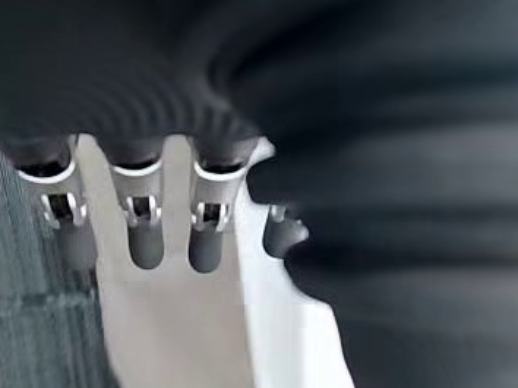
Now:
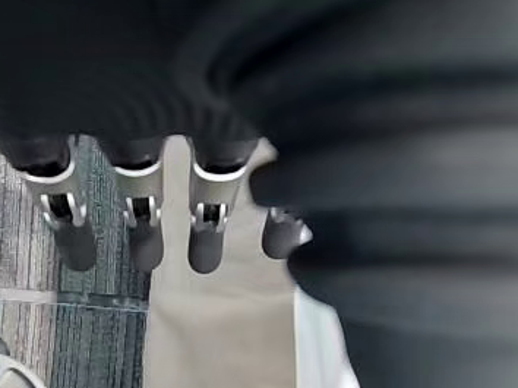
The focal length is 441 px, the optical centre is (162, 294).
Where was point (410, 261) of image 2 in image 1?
on the gripper
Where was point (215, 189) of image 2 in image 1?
on the gripper
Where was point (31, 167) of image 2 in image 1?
on the gripper
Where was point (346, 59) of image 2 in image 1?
on the gripper
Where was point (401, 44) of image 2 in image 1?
on the gripper
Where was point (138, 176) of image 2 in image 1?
on the gripper
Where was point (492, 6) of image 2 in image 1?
on the gripper
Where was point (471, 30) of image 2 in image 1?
on the gripper
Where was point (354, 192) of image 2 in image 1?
on the gripper
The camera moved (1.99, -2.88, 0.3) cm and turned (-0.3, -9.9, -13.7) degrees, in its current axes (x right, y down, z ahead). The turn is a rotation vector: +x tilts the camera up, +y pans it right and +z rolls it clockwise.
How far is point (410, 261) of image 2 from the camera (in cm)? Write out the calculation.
In image 1: it moves with the camera, so can't triangulate
Depth ~ 5.7 cm
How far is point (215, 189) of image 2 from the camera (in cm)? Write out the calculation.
In image 1: it moves with the camera, so can't triangulate
Depth ~ 14.2 cm
